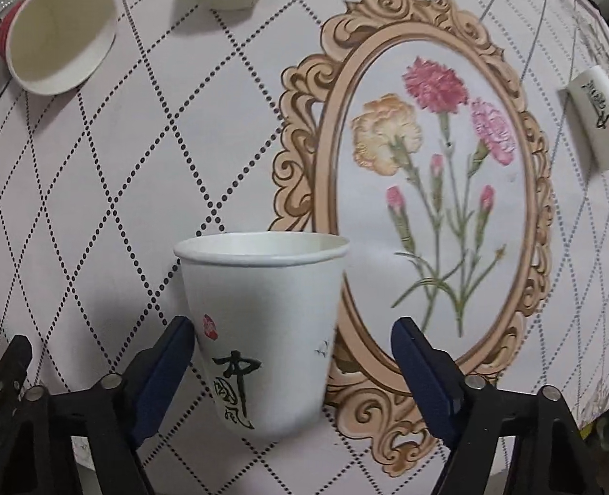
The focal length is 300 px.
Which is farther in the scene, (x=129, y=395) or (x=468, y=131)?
(x=468, y=131)

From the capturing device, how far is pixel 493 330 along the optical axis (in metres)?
0.166

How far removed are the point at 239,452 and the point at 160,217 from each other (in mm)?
158

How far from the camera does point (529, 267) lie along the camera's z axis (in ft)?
0.549

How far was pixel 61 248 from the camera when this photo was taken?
146 millimetres

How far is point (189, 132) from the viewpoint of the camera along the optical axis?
0.150 m

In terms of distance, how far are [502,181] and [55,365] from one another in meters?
0.345

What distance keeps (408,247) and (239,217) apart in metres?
0.095

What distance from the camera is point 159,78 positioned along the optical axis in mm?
147

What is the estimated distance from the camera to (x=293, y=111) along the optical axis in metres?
0.153

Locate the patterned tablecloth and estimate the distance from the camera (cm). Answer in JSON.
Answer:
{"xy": [126, 203], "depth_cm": 14.8}

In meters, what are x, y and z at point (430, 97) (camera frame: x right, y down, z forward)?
(0.082, -0.095, 0.159)

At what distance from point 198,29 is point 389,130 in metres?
0.142

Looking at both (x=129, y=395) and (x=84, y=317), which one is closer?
(x=129, y=395)

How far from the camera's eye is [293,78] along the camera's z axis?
15.3 centimetres

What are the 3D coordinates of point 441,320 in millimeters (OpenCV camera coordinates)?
(84, 45, 163)

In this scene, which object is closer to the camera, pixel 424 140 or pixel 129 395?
pixel 129 395

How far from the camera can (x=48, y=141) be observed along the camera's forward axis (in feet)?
0.465
